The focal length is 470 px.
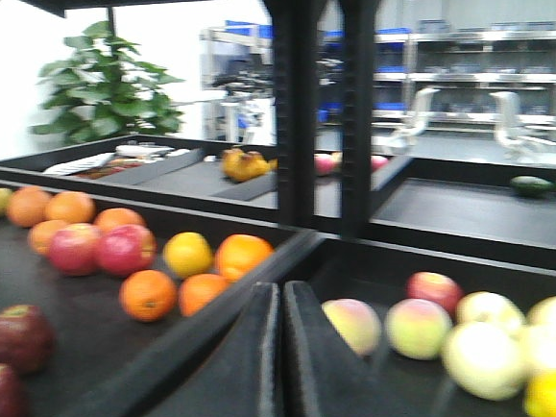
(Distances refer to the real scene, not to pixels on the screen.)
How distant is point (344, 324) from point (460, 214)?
0.69m

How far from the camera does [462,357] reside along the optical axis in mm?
537

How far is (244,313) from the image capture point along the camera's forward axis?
9.9 centimetres

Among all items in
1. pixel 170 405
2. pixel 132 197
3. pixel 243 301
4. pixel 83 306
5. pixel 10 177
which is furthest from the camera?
pixel 10 177

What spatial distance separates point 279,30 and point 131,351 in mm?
572

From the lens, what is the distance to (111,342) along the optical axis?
654 millimetres

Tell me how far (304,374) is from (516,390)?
56.9 cm

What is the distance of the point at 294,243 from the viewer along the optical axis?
832mm

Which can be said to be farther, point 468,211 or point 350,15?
point 468,211

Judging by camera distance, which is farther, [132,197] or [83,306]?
[132,197]

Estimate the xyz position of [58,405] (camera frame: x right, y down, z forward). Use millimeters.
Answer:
(-243, 218, 534)

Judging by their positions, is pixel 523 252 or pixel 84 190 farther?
pixel 84 190

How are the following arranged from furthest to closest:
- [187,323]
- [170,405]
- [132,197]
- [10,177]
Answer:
[10,177] → [132,197] → [187,323] → [170,405]

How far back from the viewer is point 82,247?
2.712 feet

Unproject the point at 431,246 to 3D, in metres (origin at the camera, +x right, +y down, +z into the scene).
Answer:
(0.281, 0.070, 0.873)

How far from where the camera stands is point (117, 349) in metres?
0.64

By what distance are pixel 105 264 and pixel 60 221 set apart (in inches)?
8.23

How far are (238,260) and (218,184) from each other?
29.30 inches

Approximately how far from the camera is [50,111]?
2.99 metres

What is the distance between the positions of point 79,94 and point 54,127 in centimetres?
27.8

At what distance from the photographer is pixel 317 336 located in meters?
0.09

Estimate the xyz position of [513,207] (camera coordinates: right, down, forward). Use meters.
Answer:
(0.610, -0.004, 1.241)

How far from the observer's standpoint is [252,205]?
41.30 inches
